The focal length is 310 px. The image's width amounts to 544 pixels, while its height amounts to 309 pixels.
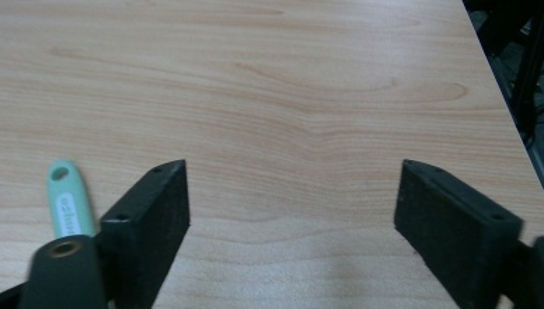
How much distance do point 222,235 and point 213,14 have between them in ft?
0.517

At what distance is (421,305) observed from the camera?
0.121 m

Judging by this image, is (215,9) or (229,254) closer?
(229,254)

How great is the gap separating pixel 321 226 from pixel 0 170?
155mm

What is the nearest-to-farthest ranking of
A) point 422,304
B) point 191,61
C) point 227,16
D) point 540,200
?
point 422,304 < point 540,200 < point 191,61 < point 227,16

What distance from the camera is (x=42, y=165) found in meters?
0.146

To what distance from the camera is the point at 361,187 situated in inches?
5.79

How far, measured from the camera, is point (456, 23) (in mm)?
220

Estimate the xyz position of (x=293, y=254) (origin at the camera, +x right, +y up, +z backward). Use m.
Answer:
(0.009, -0.043, -0.129)

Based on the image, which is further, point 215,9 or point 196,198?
point 215,9

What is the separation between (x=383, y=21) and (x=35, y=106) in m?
0.226

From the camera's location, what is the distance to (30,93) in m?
0.170

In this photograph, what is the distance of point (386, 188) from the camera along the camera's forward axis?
14.7 cm

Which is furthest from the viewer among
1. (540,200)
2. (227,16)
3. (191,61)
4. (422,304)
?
(227,16)

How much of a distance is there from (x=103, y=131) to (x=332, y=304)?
0.139 meters

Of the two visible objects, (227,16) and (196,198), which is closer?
(196,198)

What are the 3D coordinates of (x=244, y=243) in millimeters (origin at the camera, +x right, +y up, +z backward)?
(-12, -38, -131)

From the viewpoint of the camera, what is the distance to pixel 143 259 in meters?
0.064

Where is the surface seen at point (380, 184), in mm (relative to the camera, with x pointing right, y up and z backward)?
(53, -15, -148)

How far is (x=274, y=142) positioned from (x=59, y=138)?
4.37 inches

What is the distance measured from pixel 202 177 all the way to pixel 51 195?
0.067m

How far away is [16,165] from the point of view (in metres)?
0.146

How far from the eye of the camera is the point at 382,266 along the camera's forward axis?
0.420ft
